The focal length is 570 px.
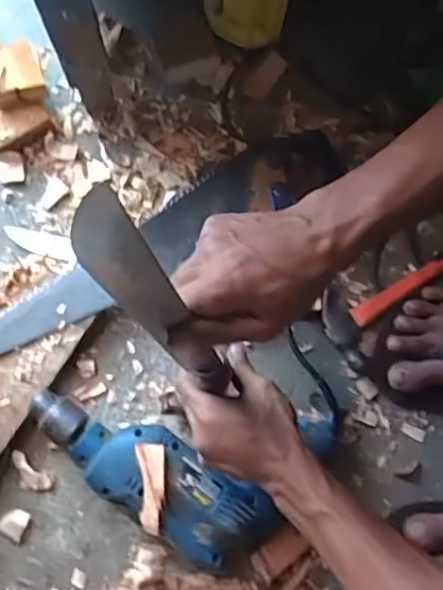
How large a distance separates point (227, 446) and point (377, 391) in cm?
22.7

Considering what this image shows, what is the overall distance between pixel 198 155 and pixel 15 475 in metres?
0.415

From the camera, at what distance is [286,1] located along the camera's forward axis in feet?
2.171

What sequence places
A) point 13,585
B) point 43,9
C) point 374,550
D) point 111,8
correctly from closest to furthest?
1. point 374,550
2. point 43,9
3. point 13,585
4. point 111,8

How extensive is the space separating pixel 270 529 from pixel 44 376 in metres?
0.281

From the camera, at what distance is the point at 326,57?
2.328 ft

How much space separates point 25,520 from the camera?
60.1 centimetres

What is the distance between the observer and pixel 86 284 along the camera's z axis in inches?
24.48

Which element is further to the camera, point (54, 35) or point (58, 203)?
point (58, 203)

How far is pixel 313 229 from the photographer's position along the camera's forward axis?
1.220 ft

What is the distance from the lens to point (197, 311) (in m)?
0.360

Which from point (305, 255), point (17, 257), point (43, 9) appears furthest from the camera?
point (17, 257)

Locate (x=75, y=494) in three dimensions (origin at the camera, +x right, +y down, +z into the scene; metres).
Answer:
(-0.153, 0.207, 0.613)

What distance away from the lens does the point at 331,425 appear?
0.609m

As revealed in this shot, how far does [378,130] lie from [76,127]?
0.380 m

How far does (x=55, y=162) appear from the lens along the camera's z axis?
0.685 m

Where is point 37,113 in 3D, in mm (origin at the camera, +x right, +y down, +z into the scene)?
(-221, -218, 668)

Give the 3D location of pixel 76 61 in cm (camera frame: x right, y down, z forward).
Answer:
(-15.9, -25.5, 60.3)

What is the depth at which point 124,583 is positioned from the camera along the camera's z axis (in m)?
0.593

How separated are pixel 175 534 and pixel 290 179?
1.315 feet

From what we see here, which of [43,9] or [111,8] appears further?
[111,8]

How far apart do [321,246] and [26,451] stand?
0.416 m
